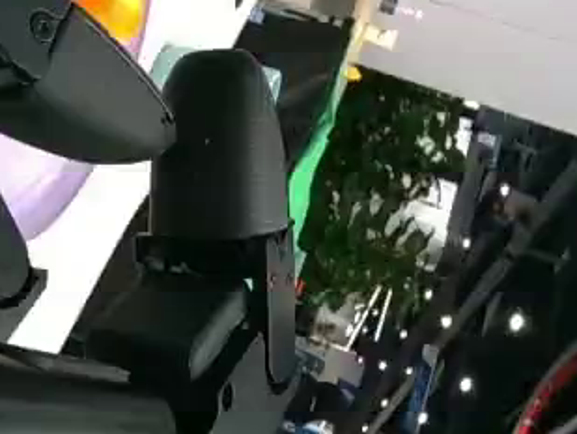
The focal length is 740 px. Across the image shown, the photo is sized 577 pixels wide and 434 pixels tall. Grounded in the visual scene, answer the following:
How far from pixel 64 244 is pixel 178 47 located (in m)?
0.19

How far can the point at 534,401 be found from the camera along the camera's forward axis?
512.8cm

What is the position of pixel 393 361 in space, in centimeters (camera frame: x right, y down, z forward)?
(72.8, 103.6, 533.0)

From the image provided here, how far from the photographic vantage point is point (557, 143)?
513.6cm

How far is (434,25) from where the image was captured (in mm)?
2751

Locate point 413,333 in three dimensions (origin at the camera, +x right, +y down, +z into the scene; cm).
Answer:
(86.6, 83.1, 531.7)

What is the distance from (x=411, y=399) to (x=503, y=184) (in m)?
1.64

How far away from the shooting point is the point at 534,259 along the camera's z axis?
524.8 centimetres

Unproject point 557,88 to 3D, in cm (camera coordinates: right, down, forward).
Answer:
(97.1, -46.7, 283.7)

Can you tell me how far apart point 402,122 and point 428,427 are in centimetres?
247.8

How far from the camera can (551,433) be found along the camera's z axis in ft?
16.61

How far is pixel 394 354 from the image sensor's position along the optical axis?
5.33 meters

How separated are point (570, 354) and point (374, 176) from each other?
1.93m

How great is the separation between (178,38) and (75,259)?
0.706 ft

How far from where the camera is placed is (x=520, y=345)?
5325 mm

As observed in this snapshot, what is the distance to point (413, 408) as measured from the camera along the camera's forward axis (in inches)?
210.17

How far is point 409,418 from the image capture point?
210.78 inches
